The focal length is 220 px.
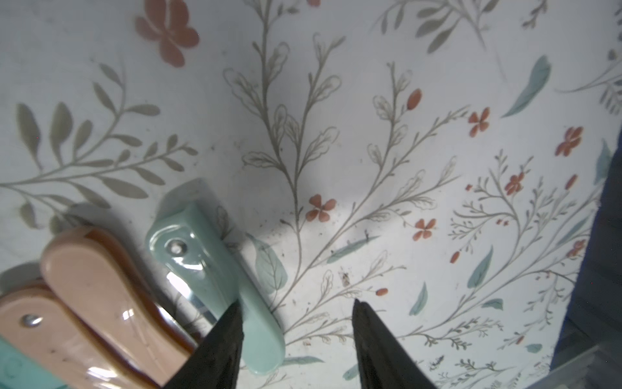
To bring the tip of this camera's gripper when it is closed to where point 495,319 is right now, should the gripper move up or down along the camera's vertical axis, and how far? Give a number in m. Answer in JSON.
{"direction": "down", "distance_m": 0.044}

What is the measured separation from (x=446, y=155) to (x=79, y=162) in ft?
0.482

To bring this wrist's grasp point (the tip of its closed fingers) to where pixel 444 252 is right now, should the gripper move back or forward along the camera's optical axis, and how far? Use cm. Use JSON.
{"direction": "forward", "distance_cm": 3.5}

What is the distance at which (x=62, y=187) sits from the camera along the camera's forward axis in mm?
73

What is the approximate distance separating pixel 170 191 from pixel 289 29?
0.068m

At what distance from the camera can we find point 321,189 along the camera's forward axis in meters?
0.096

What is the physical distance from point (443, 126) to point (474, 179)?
3.7 centimetres

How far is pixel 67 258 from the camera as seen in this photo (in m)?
0.071

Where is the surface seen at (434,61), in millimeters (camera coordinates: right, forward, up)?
(53, 87, 48)

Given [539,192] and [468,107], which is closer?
[468,107]

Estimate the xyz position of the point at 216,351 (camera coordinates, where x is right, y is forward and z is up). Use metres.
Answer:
(-0.026, 0.068, -0.047)

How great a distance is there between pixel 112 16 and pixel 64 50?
0.016 meters

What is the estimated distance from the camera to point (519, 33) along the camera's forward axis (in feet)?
0.300

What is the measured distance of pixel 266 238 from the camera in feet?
0.322

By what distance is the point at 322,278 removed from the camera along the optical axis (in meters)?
0.115

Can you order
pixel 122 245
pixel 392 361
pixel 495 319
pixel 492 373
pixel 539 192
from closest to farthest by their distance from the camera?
pixel 392 361, pixel 122 245, pixel 539 192, pixel 495 319, pixel 492 373

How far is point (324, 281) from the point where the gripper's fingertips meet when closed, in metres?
0.024

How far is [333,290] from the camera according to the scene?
0.120 metres

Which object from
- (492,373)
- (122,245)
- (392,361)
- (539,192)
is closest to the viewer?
(392,361)

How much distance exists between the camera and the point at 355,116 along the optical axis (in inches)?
3.45

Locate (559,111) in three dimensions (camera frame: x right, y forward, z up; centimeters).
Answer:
(13.3, 11.2, 3.8)

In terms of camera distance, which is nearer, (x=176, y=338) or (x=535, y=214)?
(x=176, y=338)

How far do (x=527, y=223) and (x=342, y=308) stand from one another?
128 millimetres

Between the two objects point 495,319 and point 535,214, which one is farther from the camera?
point 495,319

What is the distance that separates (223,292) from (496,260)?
0.563 feet

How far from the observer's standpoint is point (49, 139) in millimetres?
68

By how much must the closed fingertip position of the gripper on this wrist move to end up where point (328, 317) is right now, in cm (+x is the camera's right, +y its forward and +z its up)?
(1.5, 3.1, -1.8)
